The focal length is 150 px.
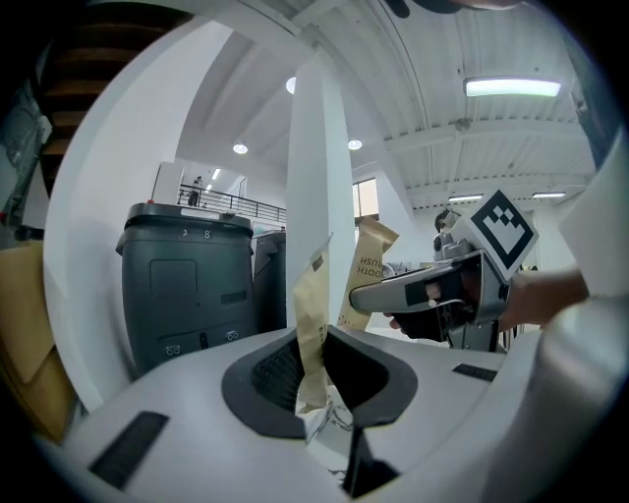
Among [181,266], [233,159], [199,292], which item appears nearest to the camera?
[181,266]

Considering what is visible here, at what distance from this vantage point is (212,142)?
11.860ft

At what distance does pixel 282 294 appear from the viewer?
88.3 cm

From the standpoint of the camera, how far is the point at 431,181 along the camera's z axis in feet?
8.603

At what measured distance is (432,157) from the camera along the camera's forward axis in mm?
1888

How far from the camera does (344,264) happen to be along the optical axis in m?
0.552

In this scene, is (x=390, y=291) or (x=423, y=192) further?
(x=423, y=192)

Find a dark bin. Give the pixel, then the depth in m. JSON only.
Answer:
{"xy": [188, 286], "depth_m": 0.408}

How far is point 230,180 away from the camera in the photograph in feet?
16.593

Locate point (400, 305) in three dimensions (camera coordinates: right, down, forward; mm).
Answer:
(79, 47, 119)

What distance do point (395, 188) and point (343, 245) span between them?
3038mm

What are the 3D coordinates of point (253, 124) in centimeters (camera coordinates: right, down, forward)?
(-171.1, -370.0, 328.1)

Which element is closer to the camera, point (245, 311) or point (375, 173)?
point (245, 311)

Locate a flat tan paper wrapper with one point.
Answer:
(314, 314)

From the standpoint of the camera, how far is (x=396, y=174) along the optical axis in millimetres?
2270

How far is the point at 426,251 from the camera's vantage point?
4001 millimetres

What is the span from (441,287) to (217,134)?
5792 mm

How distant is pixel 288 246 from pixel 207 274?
34.0 cm

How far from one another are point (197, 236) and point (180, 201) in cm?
523.5
